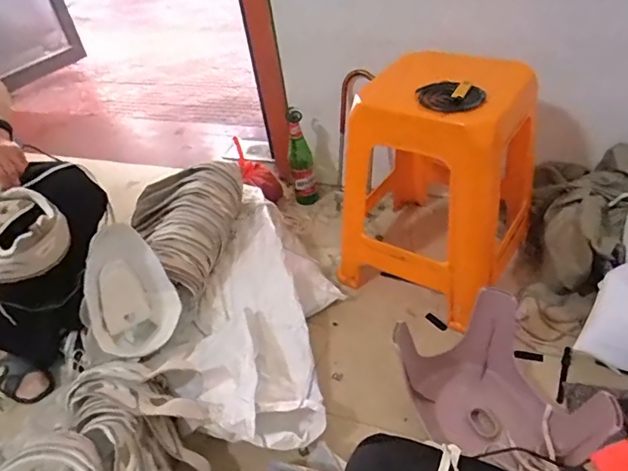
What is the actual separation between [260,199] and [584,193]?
32.68 inches

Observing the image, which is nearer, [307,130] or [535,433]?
[535,433]

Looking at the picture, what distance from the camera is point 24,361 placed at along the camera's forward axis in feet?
3.57

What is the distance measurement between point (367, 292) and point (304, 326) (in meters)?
0.22

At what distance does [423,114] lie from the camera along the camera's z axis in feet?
2.76

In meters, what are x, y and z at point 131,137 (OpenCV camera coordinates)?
(-0.816, -0.436, 2.146)

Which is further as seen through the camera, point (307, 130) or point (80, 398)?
point (307, 130)

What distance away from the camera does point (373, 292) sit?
1.17 meters

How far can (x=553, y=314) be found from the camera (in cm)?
106.9

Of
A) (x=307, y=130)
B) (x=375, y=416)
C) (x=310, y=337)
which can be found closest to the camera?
(x=375, y=416)

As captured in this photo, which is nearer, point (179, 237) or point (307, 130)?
point (179, 237)

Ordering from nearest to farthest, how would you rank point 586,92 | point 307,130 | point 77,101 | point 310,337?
1. point 310,337
2. point 307,130
3. point 586,92
4. point 77,101

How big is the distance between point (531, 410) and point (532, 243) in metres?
0.44

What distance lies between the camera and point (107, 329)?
3.215ft

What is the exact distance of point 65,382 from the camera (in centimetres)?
107.6

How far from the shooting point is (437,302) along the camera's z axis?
111.4cm

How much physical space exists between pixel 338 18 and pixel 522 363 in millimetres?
1051

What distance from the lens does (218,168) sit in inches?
47.49

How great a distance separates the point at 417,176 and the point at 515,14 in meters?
0.53

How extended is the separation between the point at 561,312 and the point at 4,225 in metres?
1.14

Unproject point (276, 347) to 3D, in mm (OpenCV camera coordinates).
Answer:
(-80, 243, 1030)

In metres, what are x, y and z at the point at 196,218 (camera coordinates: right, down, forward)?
(-0.271, -0.038, 1.101)

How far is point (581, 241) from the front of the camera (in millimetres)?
1087
